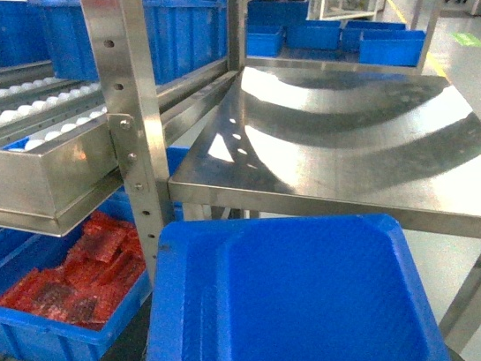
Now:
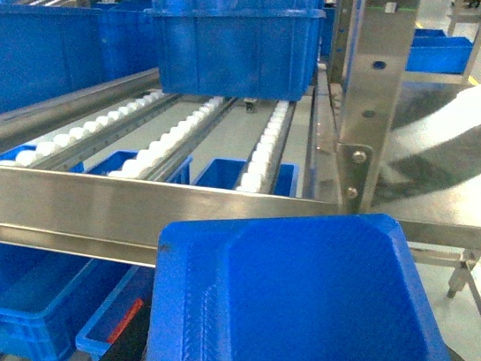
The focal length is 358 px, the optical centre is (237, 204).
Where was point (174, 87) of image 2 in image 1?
[65, 73]
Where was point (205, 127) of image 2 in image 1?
[68, 108]
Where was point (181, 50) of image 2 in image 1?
[65, 38]
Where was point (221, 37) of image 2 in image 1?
hidden
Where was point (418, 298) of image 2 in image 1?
on the gripper
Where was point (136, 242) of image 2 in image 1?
out of view
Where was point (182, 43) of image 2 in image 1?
[64, 31]
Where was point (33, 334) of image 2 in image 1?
out of view
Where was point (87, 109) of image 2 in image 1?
out of view
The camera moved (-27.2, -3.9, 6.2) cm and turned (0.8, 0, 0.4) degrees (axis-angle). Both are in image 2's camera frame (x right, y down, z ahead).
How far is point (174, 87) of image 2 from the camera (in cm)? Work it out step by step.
Match in image 1: (65, 73)
Lens distortion: small
Corrected for the turn = (65, 73) rotated by (-0.8, 0, -0.4) degrees = (65, 80)
Shift in x = 65 − 174 = -109 px
Pixels from centre = 65 − 237 = -172 px
Depth = (focal length × move right − pixels from centre × move ahead) ÷ shift = (358 × (-27.2) − (-172) × 6.2) ÷ (-109) = (-9737.6 − (-1066.4)) ÷ (-109) = -8671.2 ÷ (-109) = 79.6 cm
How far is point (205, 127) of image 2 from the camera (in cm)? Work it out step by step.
Match in image 1: (68, 108)
Lens distortion: small
Corrected for the turn = (68, 108) rotated by (-0.8, 0, -0.4) degrees = (68, 115)
Shift in x = 68 − 205 = -137 px
Pixels from centre = 68 − 237 = -169 px
Depth = (focal length × move right − pixels from centre × move ahead) ÷ shift = (358 × (-27.2) − (-169) × 6.2) ÷ (-137) = (-9737.6 − (-1047.8)) ÷ (-137) = -8689.8 ÷ (-137) = 63.4 cm
